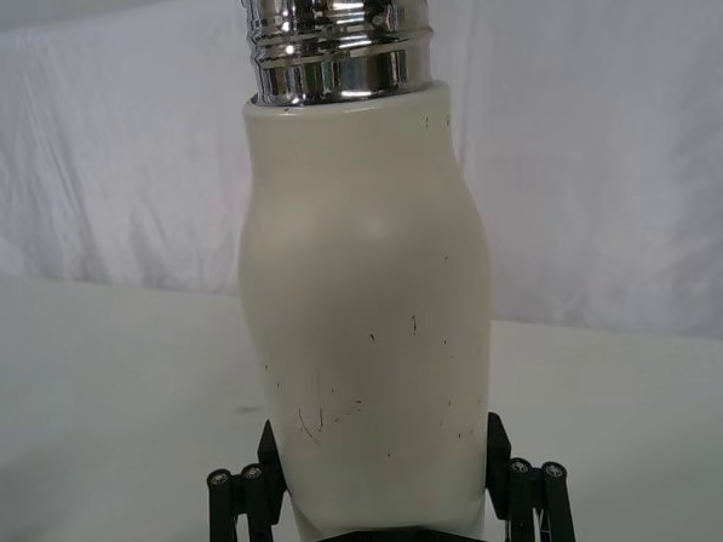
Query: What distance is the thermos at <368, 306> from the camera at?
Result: Approximately 4.3 inches.
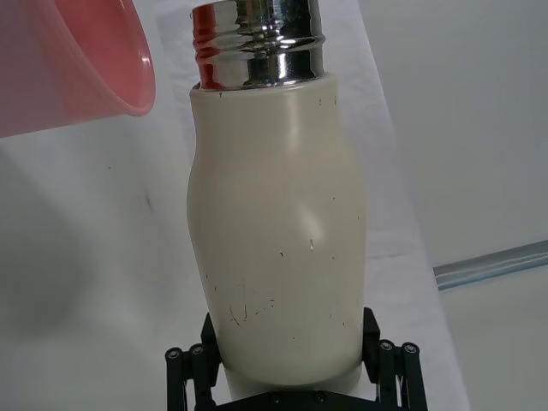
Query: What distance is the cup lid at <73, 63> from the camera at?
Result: Approximately 3.3 inches.
